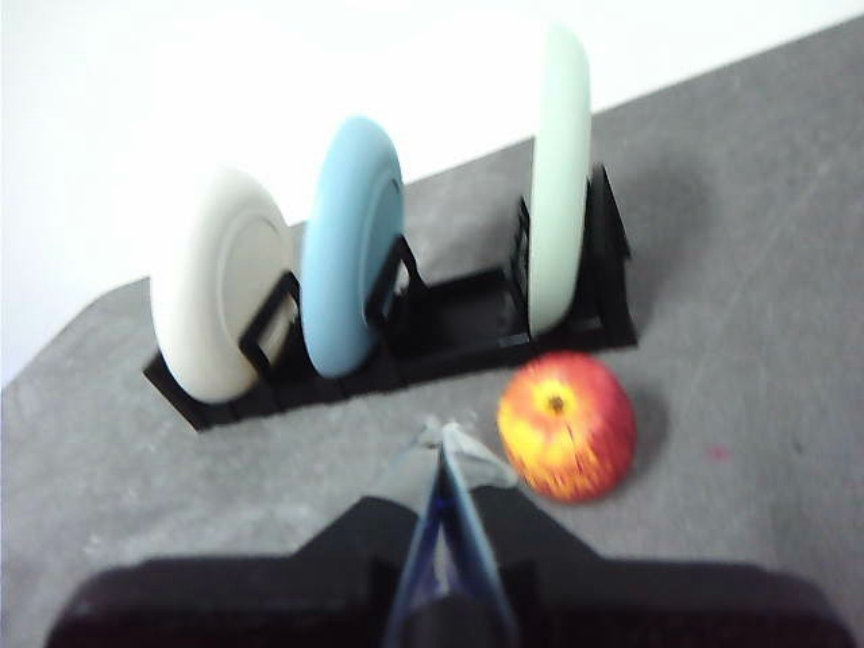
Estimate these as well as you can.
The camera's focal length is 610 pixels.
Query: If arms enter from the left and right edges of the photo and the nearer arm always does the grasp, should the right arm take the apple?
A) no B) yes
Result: B) yes
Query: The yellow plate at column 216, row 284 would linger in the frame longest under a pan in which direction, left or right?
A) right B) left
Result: B) left
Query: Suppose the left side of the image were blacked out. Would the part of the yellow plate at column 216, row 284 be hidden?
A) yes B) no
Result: A) yes
